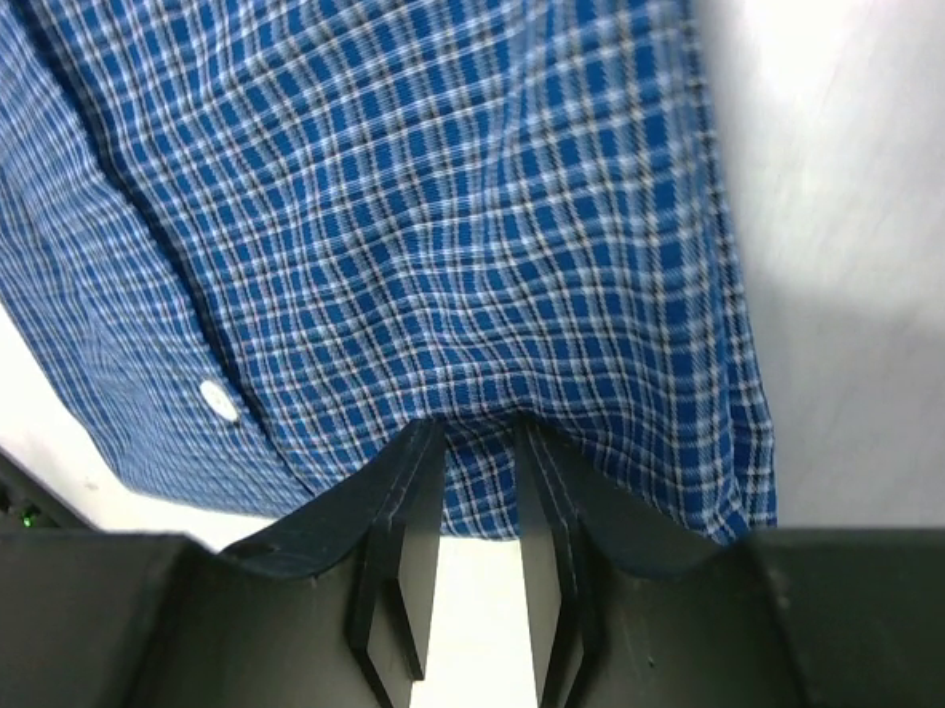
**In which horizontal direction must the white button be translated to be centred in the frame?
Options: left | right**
right

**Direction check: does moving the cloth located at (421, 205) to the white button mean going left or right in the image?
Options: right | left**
left

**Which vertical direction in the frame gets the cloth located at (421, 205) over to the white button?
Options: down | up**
down

